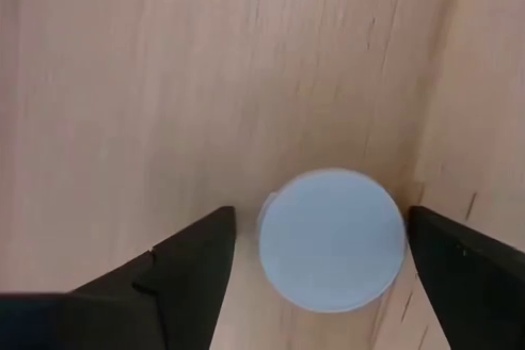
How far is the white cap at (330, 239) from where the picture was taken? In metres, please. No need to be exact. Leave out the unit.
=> 0.09
